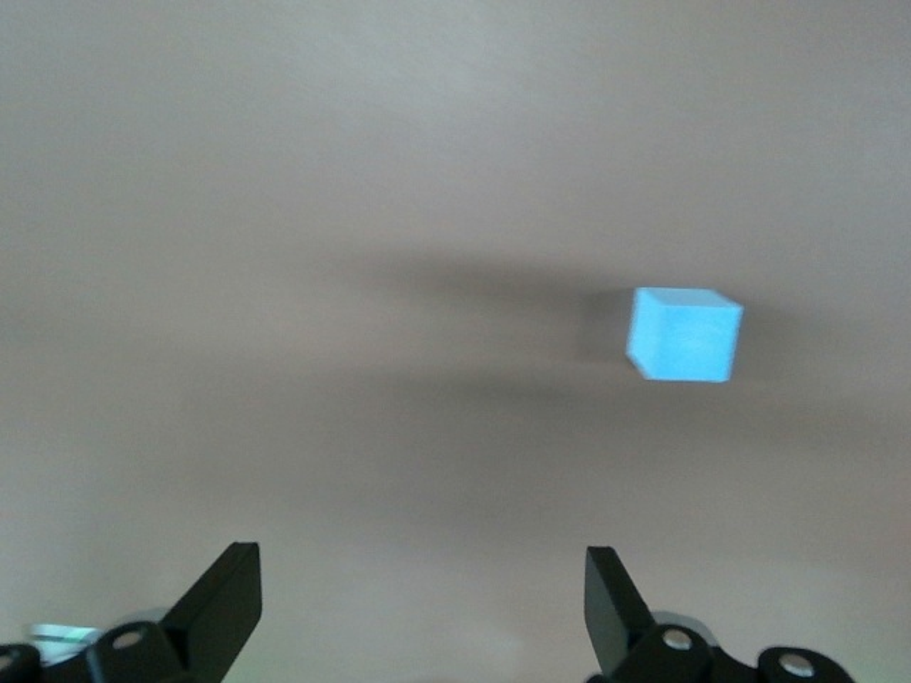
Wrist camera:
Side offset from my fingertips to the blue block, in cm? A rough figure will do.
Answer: Right by 16 cm.
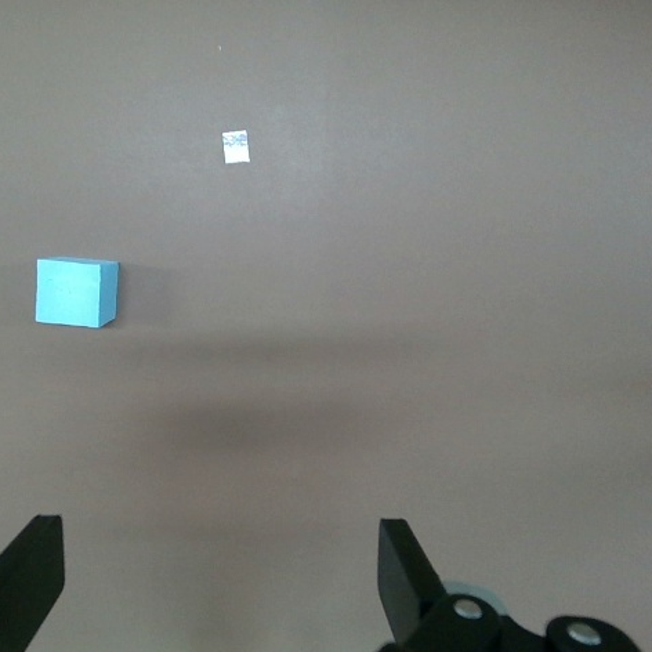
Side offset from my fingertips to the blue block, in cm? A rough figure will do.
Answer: Left by 16 cm.
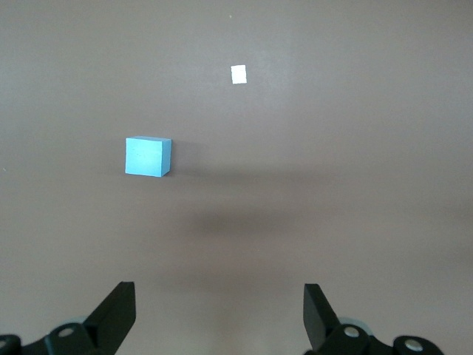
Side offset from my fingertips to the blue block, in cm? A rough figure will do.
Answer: Left by 14 cm.
